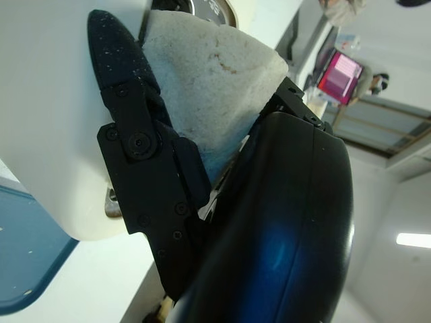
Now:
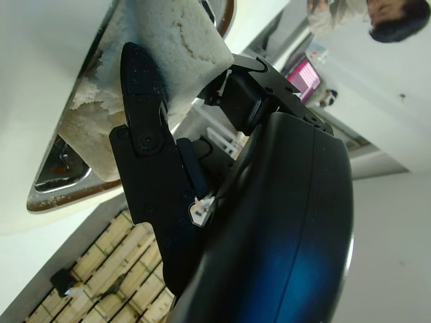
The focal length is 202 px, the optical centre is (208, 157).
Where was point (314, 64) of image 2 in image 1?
[349, 54]
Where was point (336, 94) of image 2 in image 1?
[387, 77]
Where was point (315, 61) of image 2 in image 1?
[349, 51]
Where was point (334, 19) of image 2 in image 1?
[353, 5]
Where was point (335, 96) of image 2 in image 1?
[387, 79]
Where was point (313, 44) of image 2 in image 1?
[340, 35]
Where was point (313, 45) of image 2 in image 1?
[340, 37]
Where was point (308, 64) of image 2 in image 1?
[341, 56]
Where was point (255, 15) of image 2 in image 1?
[268, 29]
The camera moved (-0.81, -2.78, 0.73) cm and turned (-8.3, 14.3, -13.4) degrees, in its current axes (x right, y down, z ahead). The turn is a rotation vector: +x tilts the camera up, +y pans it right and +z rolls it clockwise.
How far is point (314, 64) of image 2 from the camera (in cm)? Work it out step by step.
Match in image 1: (349, 54)
Lens distortion: small
Without the rotation = (349, 54) rotated by (8.3, -14.3, 13.4) degrees = (312, 61)
Disparity in y = 61 − 64 = -3 px, too small to triangulate
Estimated depth ≈ 147.1 cm
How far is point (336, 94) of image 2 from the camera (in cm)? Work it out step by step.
Match in image 1: (387, 77)
Lens distortion: small
Without the rotation = (387, 77) rotated by (8.3, -14.3, 13.4) degrees = (332, 93)
Disparity in x = 332 − 336 = -4 px, too small to triangulate
Estimated depth ≈ 237.9 cm
